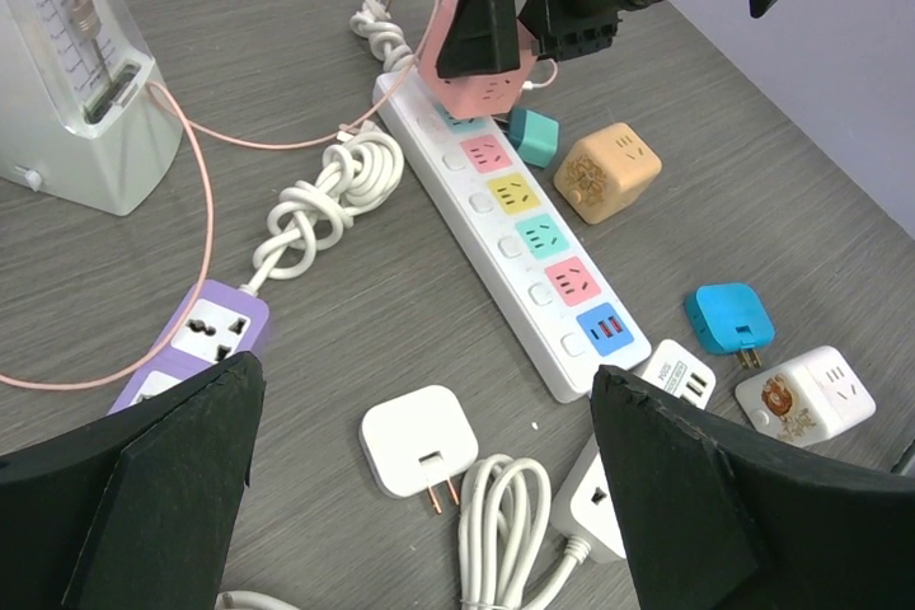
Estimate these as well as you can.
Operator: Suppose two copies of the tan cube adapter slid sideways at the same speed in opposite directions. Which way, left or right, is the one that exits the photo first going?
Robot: right
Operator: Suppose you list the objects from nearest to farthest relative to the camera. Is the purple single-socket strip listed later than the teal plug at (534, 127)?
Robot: no
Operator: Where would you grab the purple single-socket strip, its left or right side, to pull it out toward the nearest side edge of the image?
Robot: left
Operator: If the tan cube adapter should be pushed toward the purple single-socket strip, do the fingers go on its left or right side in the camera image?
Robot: right
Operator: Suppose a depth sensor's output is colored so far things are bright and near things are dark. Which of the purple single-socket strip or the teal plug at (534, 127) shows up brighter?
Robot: the teal plug
